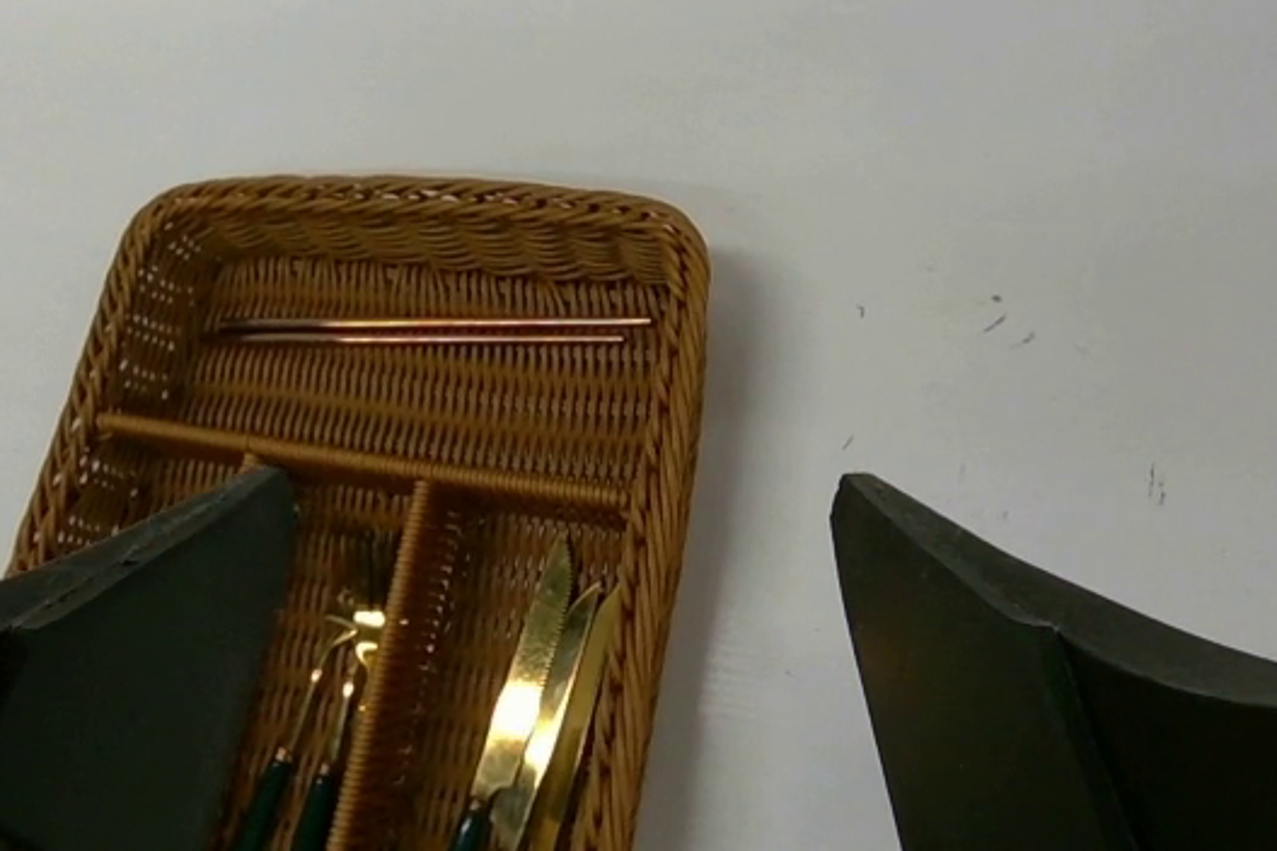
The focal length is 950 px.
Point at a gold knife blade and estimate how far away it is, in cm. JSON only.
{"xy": [516, 709], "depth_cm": 38.7}
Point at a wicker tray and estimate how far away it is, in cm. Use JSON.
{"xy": [613, 438], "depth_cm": 41.9}
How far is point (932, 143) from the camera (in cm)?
43.2
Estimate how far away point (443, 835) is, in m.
0.383
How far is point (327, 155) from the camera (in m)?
0.521
